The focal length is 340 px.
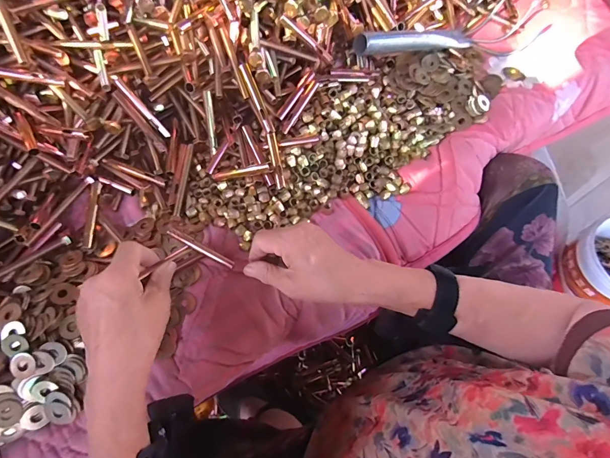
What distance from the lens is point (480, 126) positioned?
0.482 m

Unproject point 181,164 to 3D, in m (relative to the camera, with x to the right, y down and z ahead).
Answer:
(-0.160, -0.082, 0.435)

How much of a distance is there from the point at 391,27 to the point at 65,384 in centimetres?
61.2

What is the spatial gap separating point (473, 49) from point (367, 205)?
33.3 centimetres

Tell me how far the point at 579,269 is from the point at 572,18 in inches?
21.54

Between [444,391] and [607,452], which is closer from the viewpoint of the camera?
[607,452]

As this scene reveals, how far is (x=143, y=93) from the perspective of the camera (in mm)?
427

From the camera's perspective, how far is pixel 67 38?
39.3cm

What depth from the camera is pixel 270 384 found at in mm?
732

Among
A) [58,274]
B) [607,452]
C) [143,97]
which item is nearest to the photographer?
[607,452]

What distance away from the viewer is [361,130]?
44.4 centimetres

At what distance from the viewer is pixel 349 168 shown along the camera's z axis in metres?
0.460

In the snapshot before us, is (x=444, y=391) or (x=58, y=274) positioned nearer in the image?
(x=444, y=391)

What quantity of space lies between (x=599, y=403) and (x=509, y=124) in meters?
0.384

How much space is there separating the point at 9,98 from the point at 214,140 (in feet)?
0.718

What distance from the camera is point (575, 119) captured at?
0.594m

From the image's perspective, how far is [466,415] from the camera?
0.867ft

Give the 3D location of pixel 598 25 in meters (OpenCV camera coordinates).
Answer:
(0.469, -0.325, 0.570)

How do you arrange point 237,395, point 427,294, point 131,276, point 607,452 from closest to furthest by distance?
point 607,452 → point 131,276 → point 427,294 → point 237,395

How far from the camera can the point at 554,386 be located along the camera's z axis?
25.6 cm

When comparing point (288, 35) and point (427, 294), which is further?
point (288, 35)

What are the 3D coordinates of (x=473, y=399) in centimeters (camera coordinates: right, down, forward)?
(13.6, 13.9, 27.4)

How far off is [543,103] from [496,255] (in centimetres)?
24.4
